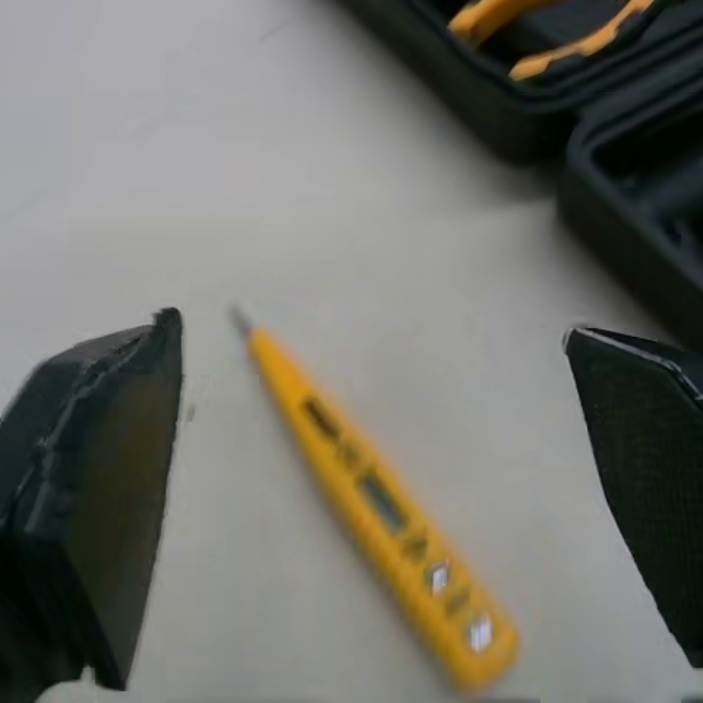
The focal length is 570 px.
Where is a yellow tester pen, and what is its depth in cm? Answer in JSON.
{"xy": [459, 621], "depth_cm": 13.0}
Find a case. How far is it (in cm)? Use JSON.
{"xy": [651, 208], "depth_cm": 16.9}
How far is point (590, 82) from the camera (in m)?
0.184
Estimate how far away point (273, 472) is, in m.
0.159
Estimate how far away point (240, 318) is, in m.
0.194
